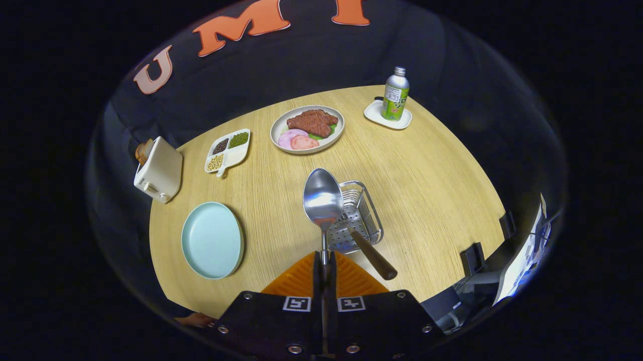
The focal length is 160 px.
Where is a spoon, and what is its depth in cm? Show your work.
Position in the image: (322, 192)
Endpoints: (307, 216), (339, 216)
Apparent size = 339 - 307 = 32 px
Actual size: about 3.1 cm
Distance from the camera = focal length * actual size / apparent size = 160 * 3.1 / 32 = 15.5 cm
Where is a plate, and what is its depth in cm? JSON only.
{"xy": [211, 234], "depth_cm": 31.2}
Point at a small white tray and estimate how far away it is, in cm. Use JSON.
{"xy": [373, 109], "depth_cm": 44.3}
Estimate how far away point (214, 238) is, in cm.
30.7
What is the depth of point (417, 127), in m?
0.396
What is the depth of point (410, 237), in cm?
27.3
